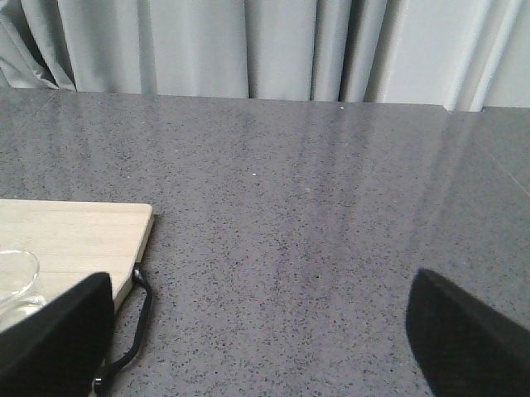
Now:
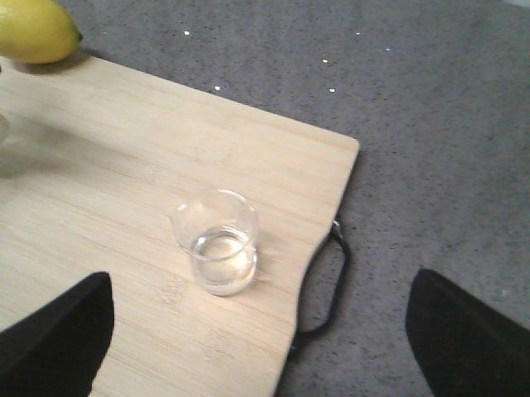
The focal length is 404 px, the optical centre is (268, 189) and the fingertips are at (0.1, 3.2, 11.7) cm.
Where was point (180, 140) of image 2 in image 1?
out of view
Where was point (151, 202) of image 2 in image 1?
out of view
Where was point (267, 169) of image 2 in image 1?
[65, 244]
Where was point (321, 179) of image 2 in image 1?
[119, 240]
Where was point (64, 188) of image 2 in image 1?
out of view
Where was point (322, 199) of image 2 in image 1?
[121, 254]
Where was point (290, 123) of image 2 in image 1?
[86, 205]
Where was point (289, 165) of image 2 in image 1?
[87, 237]
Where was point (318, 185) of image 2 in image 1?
[116, 245]
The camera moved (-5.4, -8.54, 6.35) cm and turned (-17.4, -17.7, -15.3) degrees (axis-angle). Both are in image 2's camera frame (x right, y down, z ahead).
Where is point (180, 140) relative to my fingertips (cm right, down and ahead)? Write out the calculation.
Match in image 1: out of view, so can't triangulate
Depth by eye ≈ 35.5 cm
Right of the camera = (x - centre x) · depth / focal length = (180 - 268) · 35.5 / 404 = -7.7 cm
Down from the camera = (y - centre y) · depth / focal length = (140 - 189) · 35.5 / 404 = -4.3 cm
From the fingertips = (right, down, depth) - fingertips = (-7.7, -4.3, 35.5) - (0.1, 3.2, 11.7) = (-7.8, -7.5, 23.8) cm
Between the fingers? no
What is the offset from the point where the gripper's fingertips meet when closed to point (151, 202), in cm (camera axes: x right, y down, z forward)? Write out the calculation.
Match in image 1: out of view, so can't triangulate
Depth by eye ≈ 31.5 cm
Right of the camera = (x - centre x) · depth / focal length = (151 - 268) · 31.5 / 404 = -9.1 cm
Down from the camera = (y - centre y) · depth / focal length = (202 - 189) · 31.5 / 404 = 1.0 cm
From the fingertips = (right, down, depth) - fingertips = (-9.1, 1.0, 31.5) - (0.1, 3.2, 11.7) = (-9.2, -2.2, 19.8) cm
Between the fingers? no
